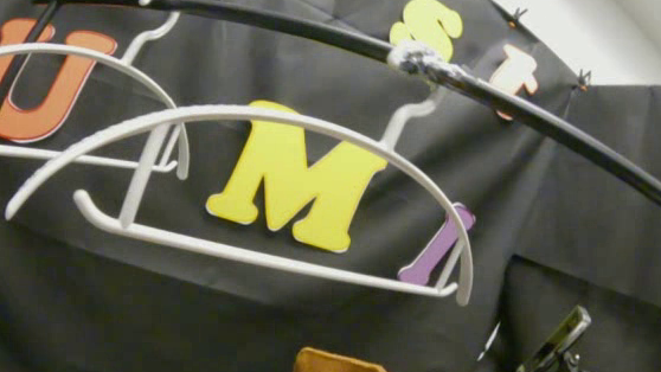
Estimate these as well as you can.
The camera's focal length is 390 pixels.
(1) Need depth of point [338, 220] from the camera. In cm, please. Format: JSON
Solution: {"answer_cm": 78.6}
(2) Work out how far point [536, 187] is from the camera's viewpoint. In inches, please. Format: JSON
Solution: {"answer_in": 36.4}
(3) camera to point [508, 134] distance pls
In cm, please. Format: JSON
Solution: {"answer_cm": 91.2}
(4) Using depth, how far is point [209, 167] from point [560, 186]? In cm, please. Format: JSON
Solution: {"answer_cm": 88.5}
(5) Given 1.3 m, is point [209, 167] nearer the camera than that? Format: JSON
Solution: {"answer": true}
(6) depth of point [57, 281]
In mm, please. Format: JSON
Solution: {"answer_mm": 606}
